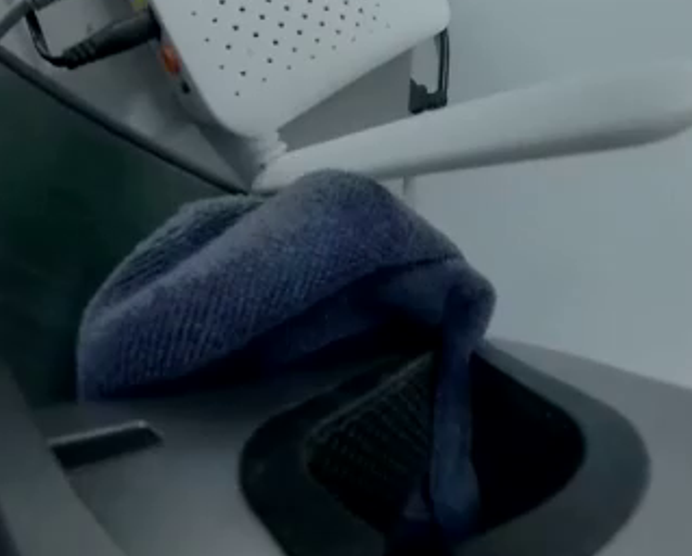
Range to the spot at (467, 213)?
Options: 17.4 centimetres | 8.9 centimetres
17.4 centimetres
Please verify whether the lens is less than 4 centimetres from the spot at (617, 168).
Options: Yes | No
No
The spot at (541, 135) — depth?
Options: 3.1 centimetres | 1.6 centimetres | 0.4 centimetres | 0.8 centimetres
3.1 centimetres
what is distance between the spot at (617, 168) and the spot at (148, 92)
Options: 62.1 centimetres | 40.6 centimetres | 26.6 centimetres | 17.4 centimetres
17.4 centimetres
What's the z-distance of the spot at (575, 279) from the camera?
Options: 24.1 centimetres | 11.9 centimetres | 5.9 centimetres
11.9 centimetres
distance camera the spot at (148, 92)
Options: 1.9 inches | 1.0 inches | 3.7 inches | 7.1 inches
3.7 inches
